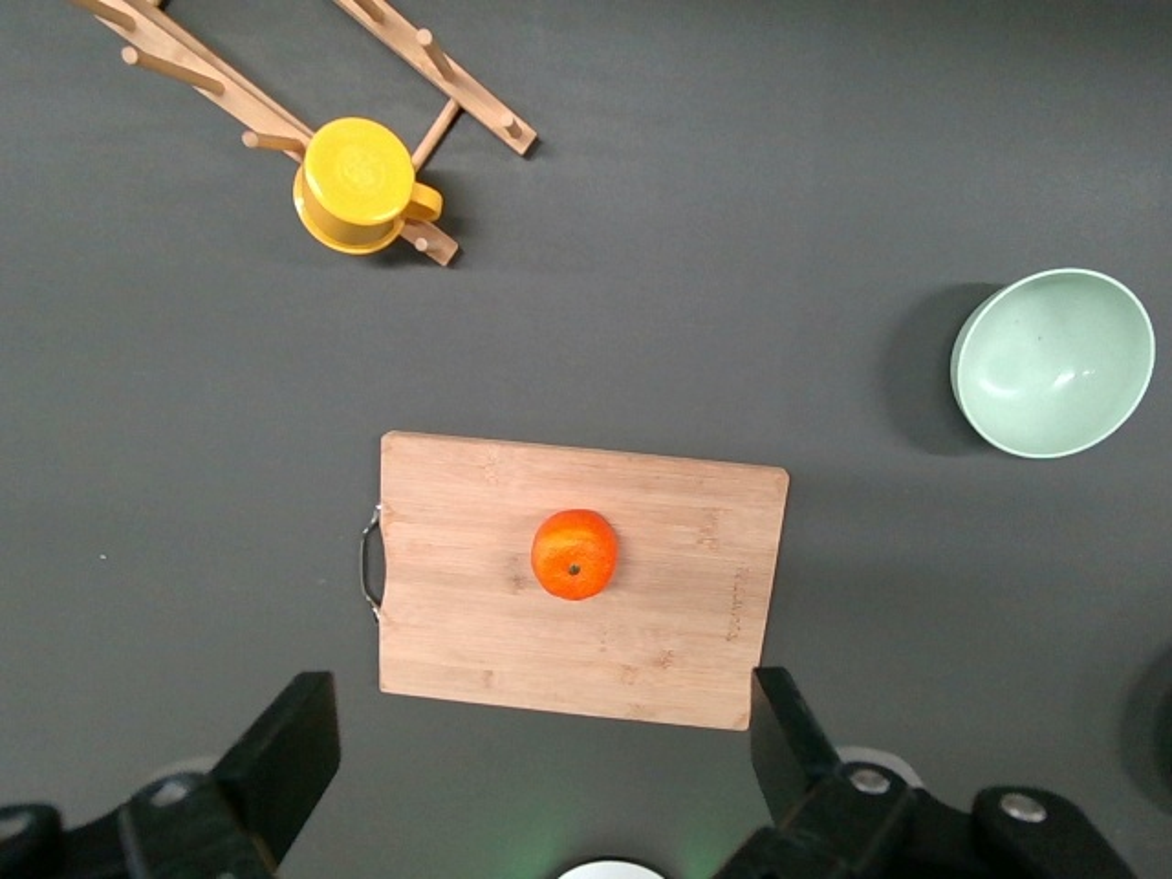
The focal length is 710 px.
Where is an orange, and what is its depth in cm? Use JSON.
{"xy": [575, 541], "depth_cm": 53.3}
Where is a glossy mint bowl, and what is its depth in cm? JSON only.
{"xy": [1055, 356], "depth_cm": 53.9}
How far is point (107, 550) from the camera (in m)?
0.625
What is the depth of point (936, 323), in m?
0.547
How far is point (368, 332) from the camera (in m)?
0.570
